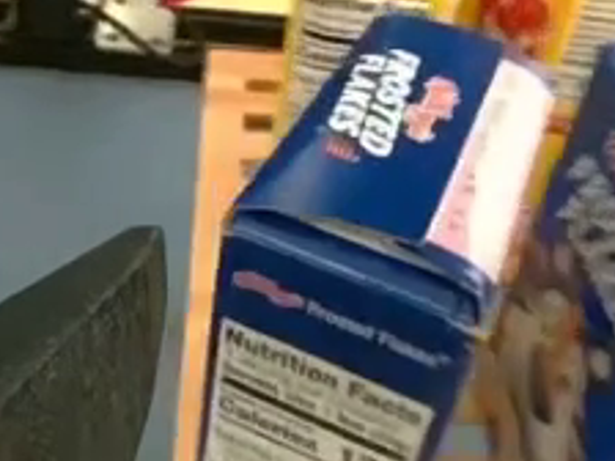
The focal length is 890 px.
distance camera point <503, 226>
Report lengths in centimetres.
=> about 13.7 cm
Please estimate how far point <424, 256> lies from point <48, 163>. Report lengths in centimetres.
=> about 46.7 cm
What's the distance between point <459, 355> and point <479, 220>? Report lengths in centimetres.
=> about 2.0 cm
What's the spatial distance between point <72, 311> and point <317, 267>? Report lengths in centimetres.
=> about 5.3 cm
Give me the range from the camera to point <48, 163>. Report lengths in centimetres.
=> about 56.0 cm
Which lies at the greater depth: point <72, 311> or point <317, 267>?
=> point <317, 267>
